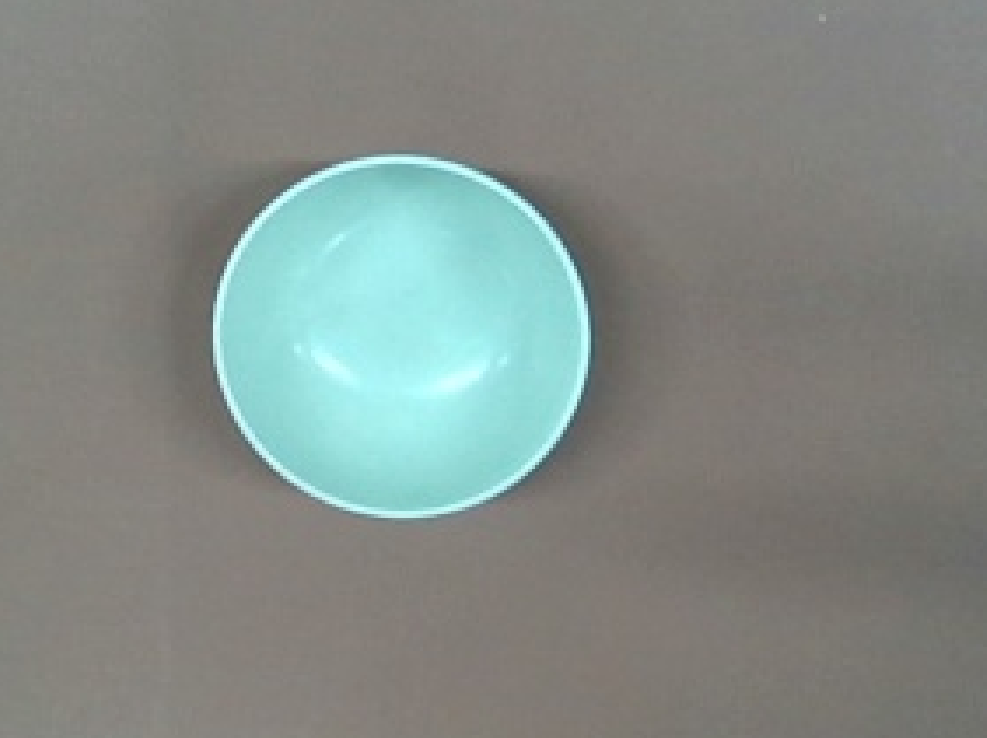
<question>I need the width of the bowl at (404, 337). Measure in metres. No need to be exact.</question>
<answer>Maybe 0.14 m.</answer>
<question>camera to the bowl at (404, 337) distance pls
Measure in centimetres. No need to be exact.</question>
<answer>Approximately 53 cm.</answer>
